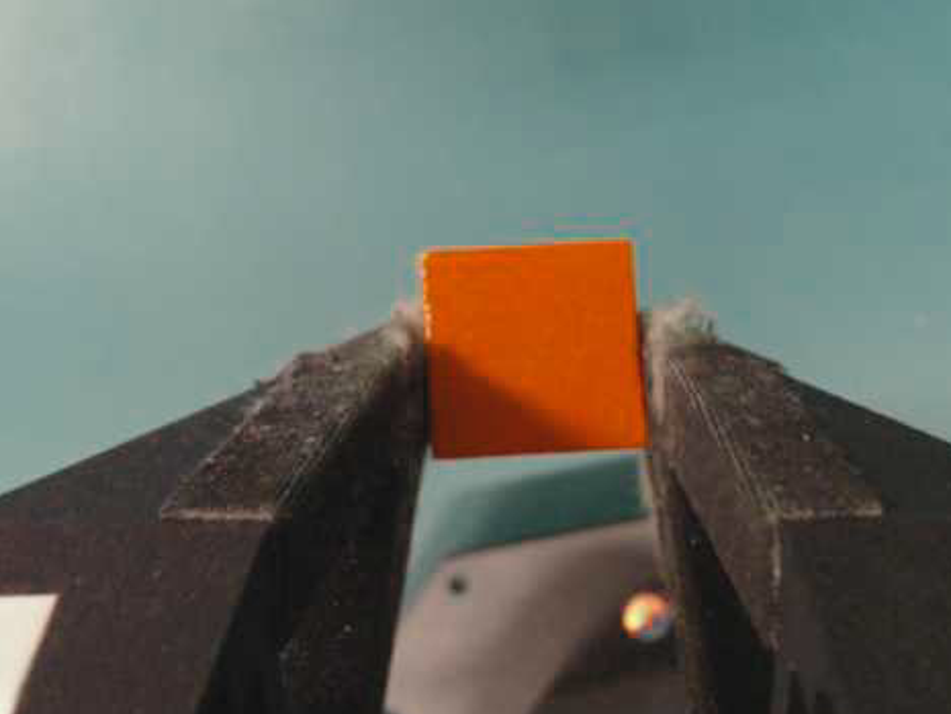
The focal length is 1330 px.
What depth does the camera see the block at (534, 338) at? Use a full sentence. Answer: In this image, the depth of the block at (534, 338) is roughly 15.7 centimetres.
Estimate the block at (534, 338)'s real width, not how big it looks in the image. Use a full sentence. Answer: The true width of the block at (534, 338) is 2.4 centimetres.
